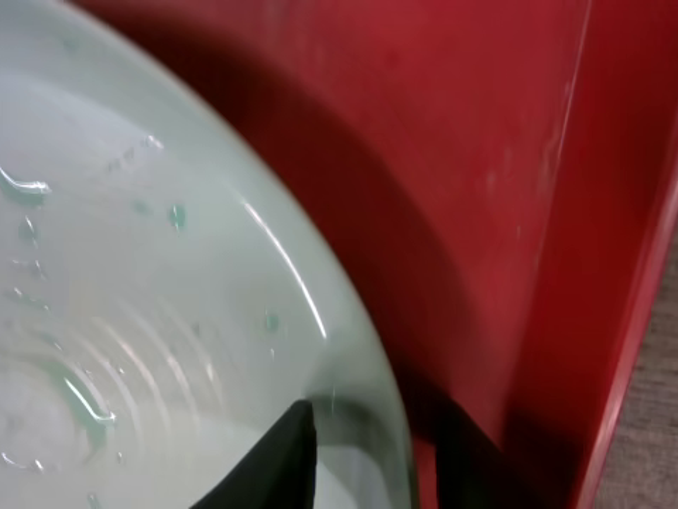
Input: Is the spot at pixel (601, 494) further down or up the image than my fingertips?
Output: down
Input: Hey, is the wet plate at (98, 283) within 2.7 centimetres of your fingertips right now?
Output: no
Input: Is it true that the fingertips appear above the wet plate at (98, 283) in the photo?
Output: no
